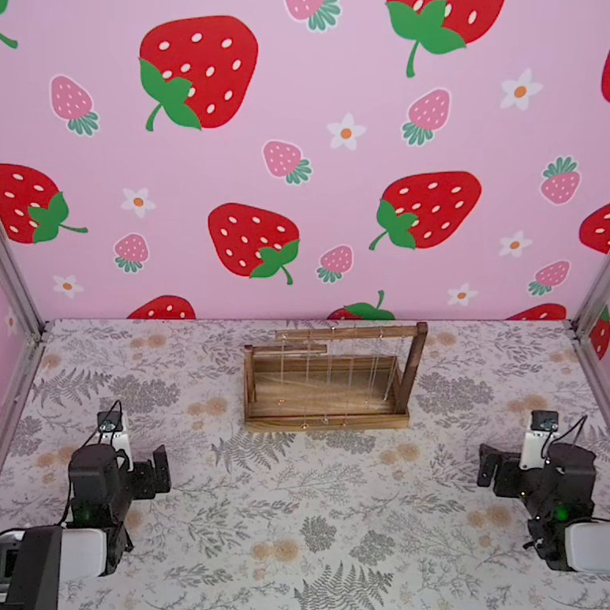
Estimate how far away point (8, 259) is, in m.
1.11
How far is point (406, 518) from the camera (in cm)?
95.8
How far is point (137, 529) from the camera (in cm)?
94.5
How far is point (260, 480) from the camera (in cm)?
100.1
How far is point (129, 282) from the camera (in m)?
1.19
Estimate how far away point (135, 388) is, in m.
1.13
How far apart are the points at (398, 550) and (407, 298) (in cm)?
55.4
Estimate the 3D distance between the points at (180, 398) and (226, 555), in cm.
33.5
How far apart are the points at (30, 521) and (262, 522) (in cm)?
38.6
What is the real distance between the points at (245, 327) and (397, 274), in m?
0.34
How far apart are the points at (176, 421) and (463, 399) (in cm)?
55.3
